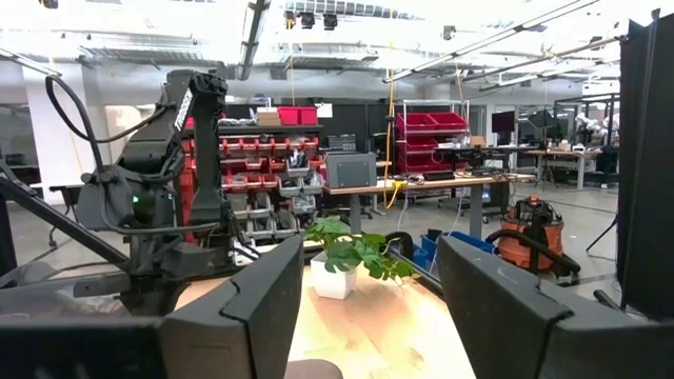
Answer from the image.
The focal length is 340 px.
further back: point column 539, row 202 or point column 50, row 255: point column 50, row 255
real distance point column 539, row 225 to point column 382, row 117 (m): 2.99
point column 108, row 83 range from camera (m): 4.67
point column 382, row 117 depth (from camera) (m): 5.01
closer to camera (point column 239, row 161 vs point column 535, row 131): point column 239, row 161
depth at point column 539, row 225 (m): 2.47
